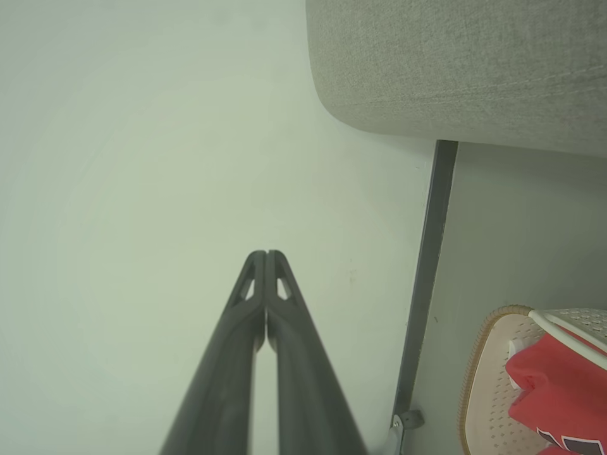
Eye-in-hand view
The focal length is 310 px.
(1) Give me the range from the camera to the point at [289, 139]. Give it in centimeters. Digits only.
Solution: 57.6
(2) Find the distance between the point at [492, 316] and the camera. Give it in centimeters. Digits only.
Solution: 41.8
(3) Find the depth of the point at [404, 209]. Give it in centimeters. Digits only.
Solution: 68.5
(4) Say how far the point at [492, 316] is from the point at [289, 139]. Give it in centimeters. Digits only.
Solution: 42.3
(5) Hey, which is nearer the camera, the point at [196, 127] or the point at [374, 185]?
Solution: point at [196, 127]
